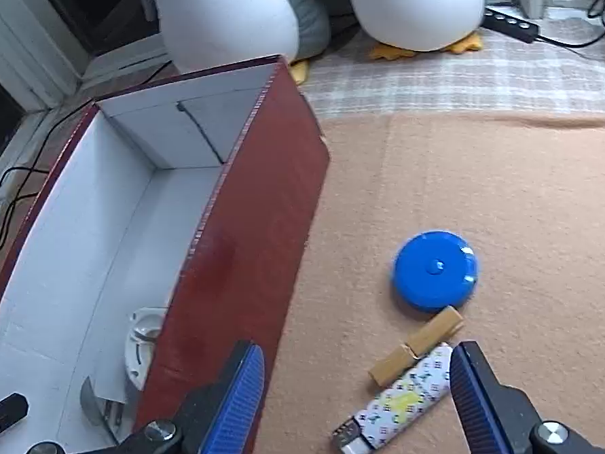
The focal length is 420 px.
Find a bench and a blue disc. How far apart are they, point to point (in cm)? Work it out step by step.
Bench: at (591, 313), depth ~ 21.7 cm
Blue disc: at (434, 270), depth ~ 24.3 cm
Offset in the image plane ~ 9.5 cm
Depth offset = 24.3 - 21.7 = 2.6 cm
Total distance = sqrt(offset in the image plane**2 + depth offset**2) = sqrt(9.5**2 + 2.6**2) = 9.8 cm
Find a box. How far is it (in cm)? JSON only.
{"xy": [244, 246], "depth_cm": 21.4}
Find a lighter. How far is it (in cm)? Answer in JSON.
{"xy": [392, 413], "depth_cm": 21.0}
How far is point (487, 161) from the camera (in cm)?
28.7
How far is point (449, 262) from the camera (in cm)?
24.3
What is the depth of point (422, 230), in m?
0.273
